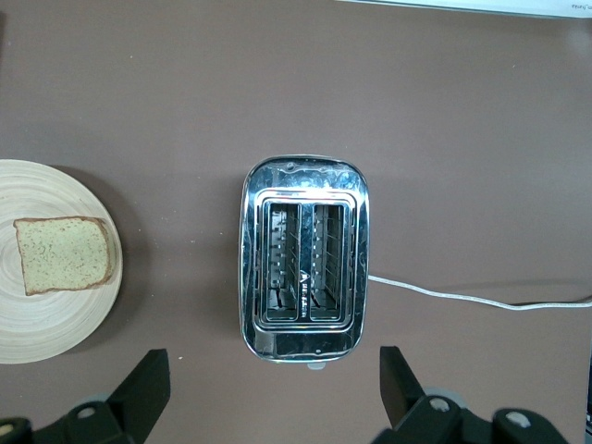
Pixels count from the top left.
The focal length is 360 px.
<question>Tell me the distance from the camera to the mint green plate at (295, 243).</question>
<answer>Not in the image.</answer>
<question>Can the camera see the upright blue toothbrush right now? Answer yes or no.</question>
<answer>No.</answer>
